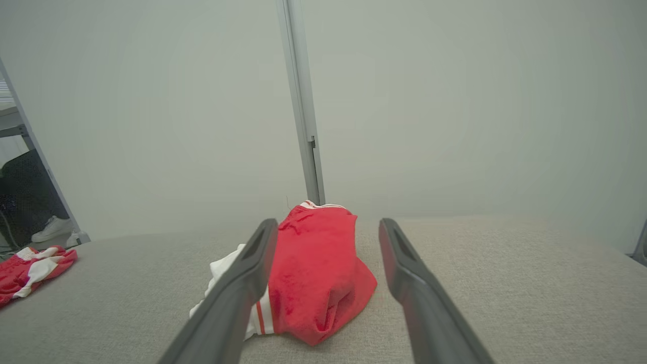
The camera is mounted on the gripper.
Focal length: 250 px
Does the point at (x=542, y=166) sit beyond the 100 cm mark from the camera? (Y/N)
N
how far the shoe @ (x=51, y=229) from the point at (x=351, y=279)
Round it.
212 cm
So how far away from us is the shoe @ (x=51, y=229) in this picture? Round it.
147 cm
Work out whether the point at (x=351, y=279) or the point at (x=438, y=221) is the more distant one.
the point at (x=438, y=221)
